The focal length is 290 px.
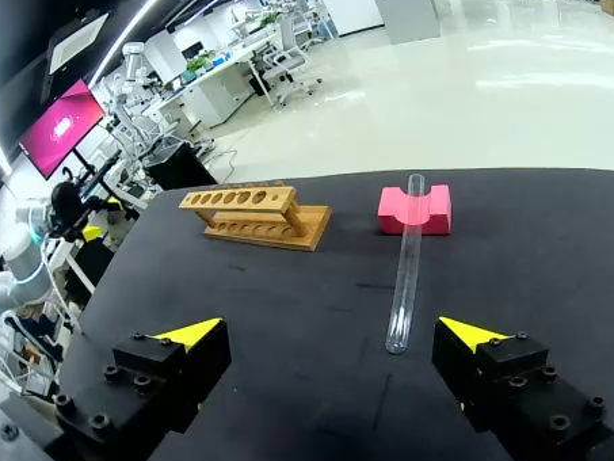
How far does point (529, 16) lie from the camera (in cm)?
221.3

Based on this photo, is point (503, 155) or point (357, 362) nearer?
point (357, 362)

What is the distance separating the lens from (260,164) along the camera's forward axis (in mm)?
2308

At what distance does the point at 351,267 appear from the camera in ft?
1.08

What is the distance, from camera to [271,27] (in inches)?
142.21

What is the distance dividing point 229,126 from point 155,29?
397.1 cm

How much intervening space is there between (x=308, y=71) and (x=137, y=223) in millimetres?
3526

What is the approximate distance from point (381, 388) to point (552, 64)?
2.95 metres

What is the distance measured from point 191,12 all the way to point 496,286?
290.33 inches

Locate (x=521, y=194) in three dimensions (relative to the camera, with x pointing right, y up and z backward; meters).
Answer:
(0.255, 0.042, -0.272)

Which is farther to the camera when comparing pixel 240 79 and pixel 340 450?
pixel 240 79

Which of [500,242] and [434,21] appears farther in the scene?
[434,21]

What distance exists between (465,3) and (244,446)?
5.73m

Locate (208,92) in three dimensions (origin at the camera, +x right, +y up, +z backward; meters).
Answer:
(-1.367, 1.812, -3.364)

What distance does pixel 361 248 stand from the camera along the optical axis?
33.9cm

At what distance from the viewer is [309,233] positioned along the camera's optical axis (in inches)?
14.89

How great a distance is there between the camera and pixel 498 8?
268.2 cm

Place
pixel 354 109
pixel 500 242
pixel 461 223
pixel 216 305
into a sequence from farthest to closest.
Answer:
pixel 354 109 > pixel 216 305 > pixel 461 223 > pixel 500 242

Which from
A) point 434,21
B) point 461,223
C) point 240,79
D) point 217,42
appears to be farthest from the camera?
point 217,42

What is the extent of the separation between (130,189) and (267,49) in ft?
7.67

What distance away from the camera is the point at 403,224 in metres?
0.31

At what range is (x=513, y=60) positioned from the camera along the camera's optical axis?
1777mm

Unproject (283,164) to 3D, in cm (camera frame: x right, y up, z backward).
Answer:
(-17.9, 49.6, -213.3)
